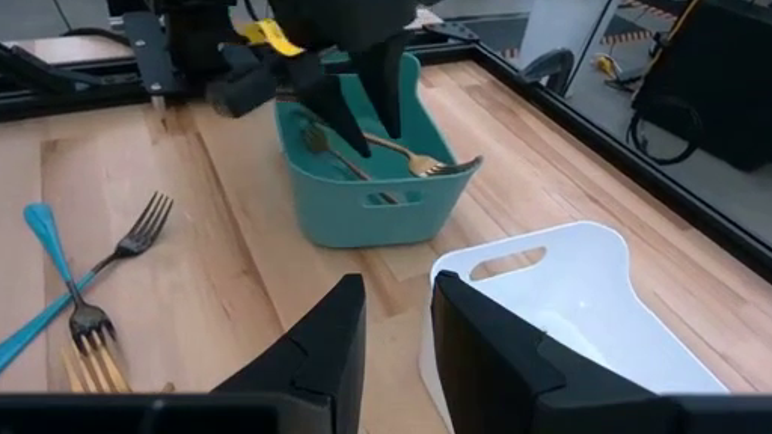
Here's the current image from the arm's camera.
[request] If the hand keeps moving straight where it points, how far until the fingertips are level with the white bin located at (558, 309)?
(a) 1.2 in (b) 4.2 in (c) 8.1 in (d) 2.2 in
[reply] c
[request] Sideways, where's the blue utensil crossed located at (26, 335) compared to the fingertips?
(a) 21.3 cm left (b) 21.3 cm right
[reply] a
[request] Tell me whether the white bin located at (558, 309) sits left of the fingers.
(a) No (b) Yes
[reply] a
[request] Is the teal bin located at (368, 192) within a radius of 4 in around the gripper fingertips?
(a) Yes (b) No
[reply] b
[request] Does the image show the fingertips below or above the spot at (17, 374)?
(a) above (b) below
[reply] a
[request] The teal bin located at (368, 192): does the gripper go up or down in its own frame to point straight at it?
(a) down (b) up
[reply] a
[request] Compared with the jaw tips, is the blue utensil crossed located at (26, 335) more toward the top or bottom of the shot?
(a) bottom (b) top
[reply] a
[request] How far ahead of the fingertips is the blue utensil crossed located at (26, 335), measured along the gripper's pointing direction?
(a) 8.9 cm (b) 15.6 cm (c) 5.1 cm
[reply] b
